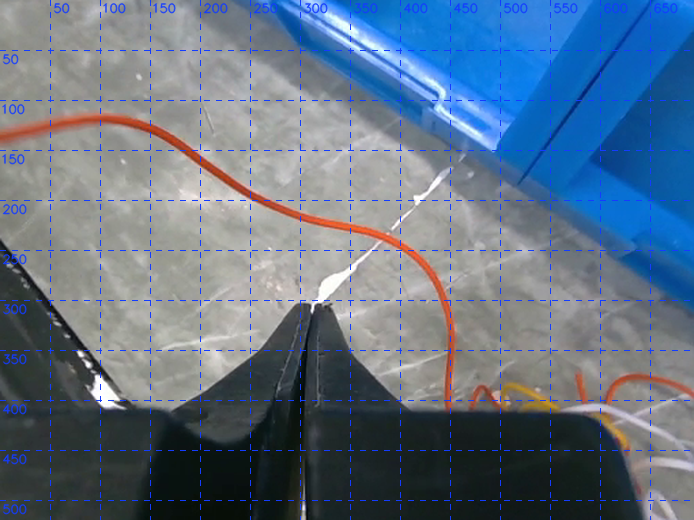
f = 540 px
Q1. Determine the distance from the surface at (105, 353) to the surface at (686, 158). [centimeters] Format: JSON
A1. {"value_cm": 28.0}

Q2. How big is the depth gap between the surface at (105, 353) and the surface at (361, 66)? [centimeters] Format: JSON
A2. {"value_cm": 6.5}

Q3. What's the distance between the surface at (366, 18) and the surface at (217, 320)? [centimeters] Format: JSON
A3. {"value_cm": 15.9}

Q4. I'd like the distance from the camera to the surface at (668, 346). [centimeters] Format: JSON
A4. {"value_cm": 21.8}

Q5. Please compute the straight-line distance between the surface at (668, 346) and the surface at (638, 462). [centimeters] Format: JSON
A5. {"value_cm": 4.8}

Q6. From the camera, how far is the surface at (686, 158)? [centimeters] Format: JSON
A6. {"value_cm": 21.8}

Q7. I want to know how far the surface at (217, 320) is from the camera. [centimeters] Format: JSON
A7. {"value_cm": 25.7}

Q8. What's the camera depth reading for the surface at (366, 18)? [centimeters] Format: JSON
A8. {"value_cm": 24.6}

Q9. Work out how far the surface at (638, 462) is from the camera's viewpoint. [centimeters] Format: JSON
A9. {"value_cm": 21.8}

